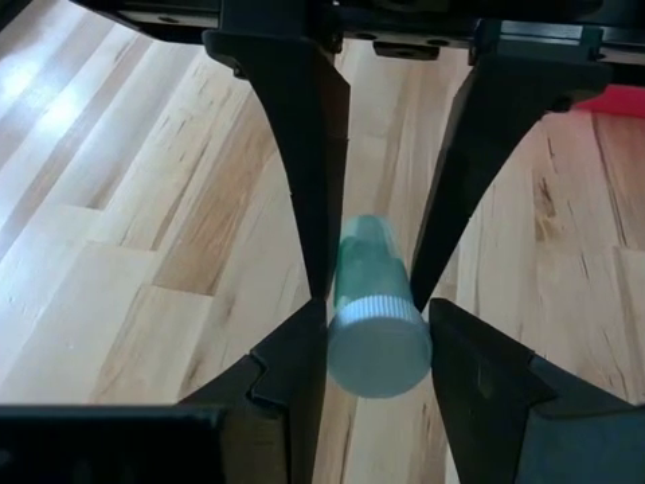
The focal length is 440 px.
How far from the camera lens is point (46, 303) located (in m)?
0.254

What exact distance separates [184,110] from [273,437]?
32.3 cm

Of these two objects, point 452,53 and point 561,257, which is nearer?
point 561,257

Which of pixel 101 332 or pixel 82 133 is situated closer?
pixel 101 332

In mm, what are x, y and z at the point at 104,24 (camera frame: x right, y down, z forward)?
(-198, -197, 403)

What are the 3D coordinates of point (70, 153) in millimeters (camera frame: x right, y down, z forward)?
(-179, -63, 317)

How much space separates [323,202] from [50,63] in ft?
1.209

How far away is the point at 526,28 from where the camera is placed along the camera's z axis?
0.105 metres

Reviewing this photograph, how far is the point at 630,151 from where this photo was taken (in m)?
0.288

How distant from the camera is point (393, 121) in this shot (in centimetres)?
31.6

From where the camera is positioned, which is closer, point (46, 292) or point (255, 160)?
point (46, 292)

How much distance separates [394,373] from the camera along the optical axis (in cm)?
10.1

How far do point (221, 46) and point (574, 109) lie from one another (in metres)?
0.297

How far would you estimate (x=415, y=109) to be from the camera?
322 mm

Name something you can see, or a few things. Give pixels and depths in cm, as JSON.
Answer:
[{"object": "white cap", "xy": [378, 346], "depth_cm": 9.9}]

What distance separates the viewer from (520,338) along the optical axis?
0.225 meters

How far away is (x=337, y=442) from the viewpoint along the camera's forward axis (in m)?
0.205

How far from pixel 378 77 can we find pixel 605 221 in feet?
0.637
